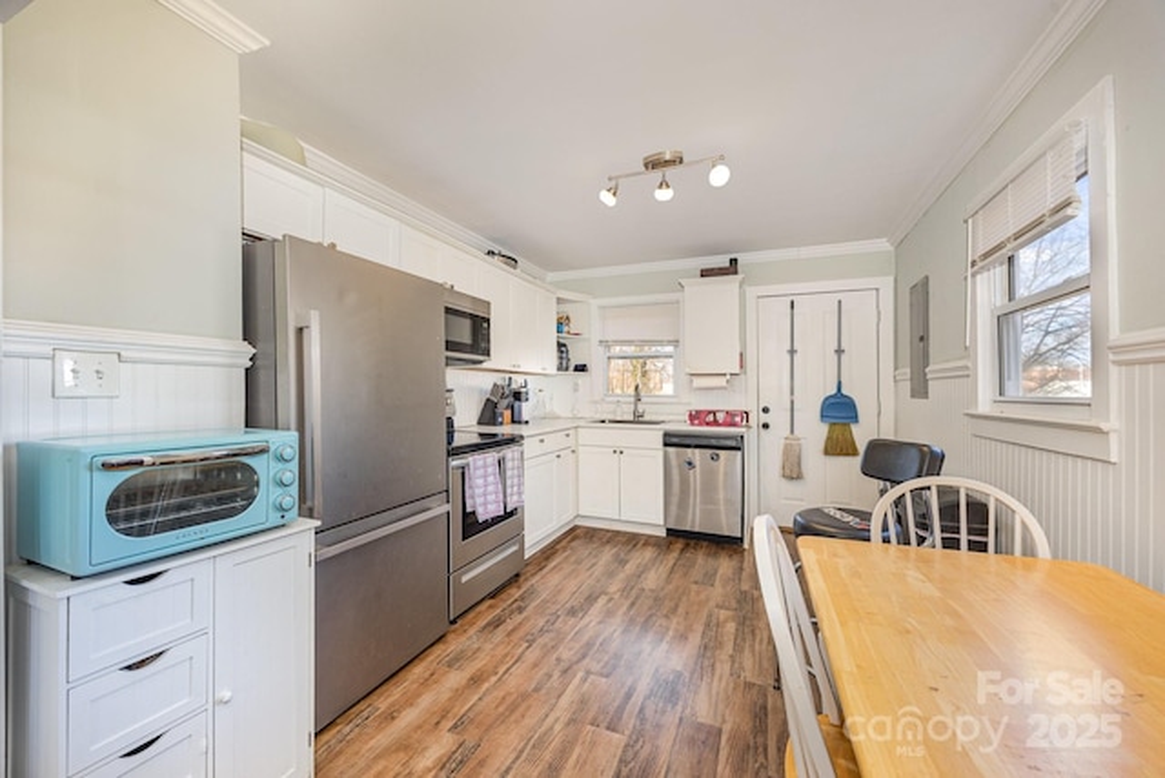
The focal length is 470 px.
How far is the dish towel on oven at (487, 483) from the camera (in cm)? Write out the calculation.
Edge pixels: (480, 454), (487, 520)
Actual size ≈ 36.4 cm
Size in the image = sqrt((487 - 480)^2 + (520 - 454)^2) = 66 px
Depth = focal length * actual size / size in the image = 470 * 36.4 / 66 = 259.2 cm
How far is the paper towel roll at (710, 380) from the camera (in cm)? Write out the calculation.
Edge pixels: (690, 381), (729, 380)
Actual size ≈ 34.4 cm
Size in the image = sqrt((729 - 690)^2 + (381 - 380)^2) = 39 px
Depth = focal length * actual size / size in the image = 470 * 34.4 / 39 = 414.6 cm
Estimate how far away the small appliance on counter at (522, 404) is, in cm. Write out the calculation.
Edge pixels: (524, 379), (524, 424)
Actual size ≈ 37.6 cm
Size in the image = 424 - 379 = 45 px
Depth = focal length * actual size / size in the image = 470 * 37.6 / 45 = 392.7 cm
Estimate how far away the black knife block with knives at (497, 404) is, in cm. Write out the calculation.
Edge pixels: (494, 382), (494, 425)
Actual size ≈ 34.8 cm
Size in the image = 425 - 382 = 43 px
Depth = focal length * actual size / size in the image = 470 * 34.8 / 43 = 380.4 cm
